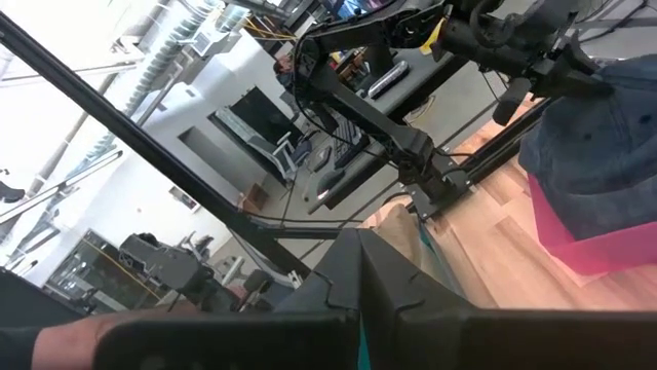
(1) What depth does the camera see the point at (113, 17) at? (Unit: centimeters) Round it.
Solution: 347
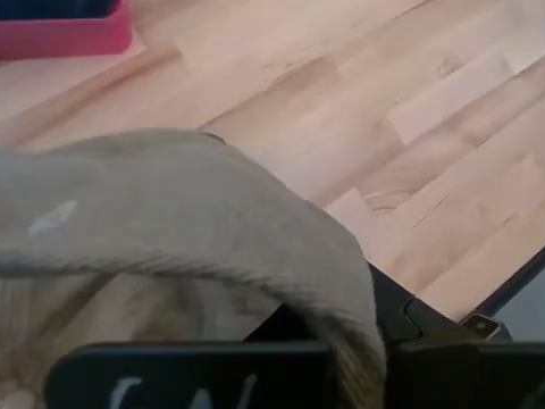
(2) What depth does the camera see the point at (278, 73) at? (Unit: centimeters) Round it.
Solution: 40
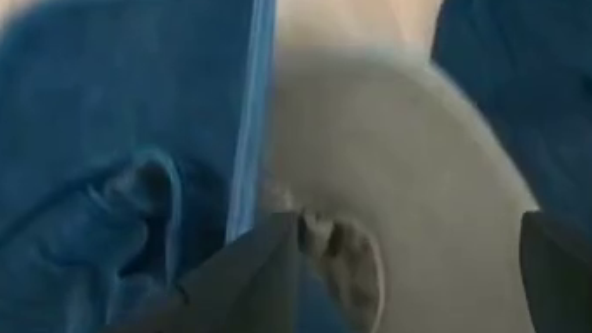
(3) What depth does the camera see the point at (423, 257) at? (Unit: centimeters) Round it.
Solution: 22
